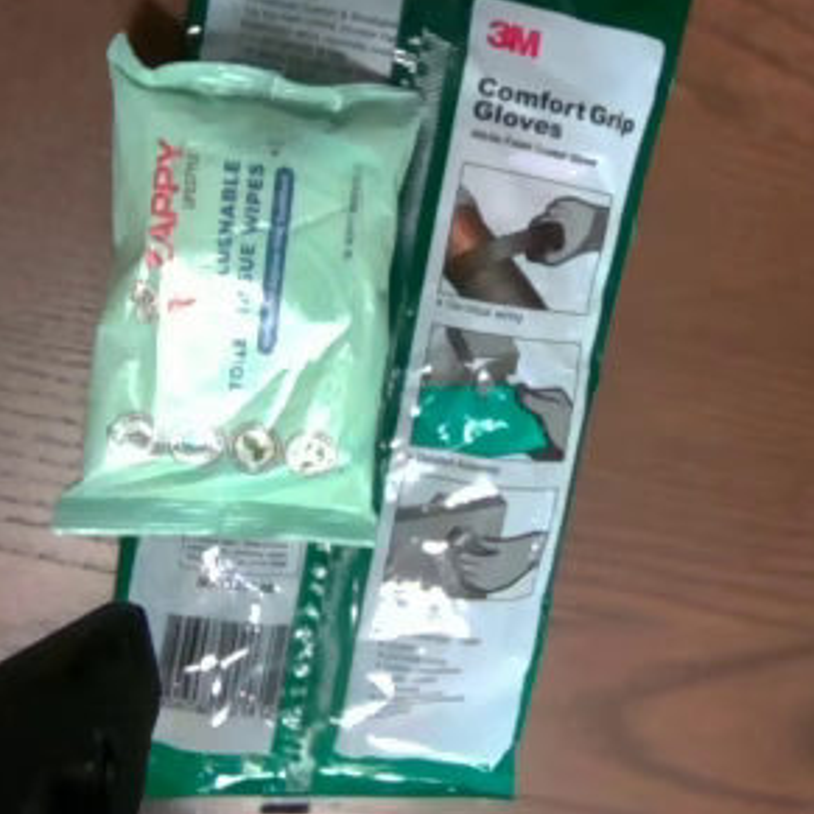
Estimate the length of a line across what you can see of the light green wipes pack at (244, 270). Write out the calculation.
Physical size ≈ 12.4 cm
Opposite edges: (215, 531), (268, 70)
Size in pixels = √((268 − 215)² + (531 − 70)²) = 464 px
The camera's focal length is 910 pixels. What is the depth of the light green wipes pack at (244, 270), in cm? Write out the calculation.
Distance = focal length × physical size / size in pixels = 910 × 12.4 / 464 = 24.3 cm
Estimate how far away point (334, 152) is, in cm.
23.1
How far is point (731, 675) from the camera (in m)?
0.348
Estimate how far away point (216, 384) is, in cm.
23.7
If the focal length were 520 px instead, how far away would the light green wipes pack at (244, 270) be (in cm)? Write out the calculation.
Distance = focal length × physical size / size in pixels = 520 × 12.4 / 464 = 13.9 cm
